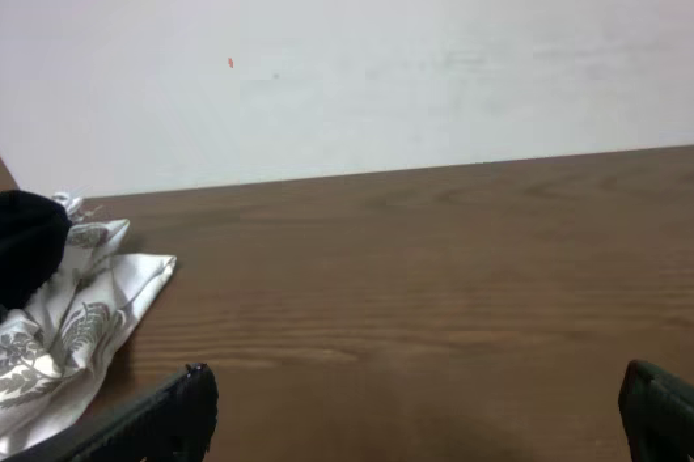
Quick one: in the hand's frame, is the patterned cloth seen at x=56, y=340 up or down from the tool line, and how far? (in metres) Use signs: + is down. 0.143
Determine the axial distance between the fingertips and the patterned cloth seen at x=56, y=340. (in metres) 0.179
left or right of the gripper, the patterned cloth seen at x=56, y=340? left
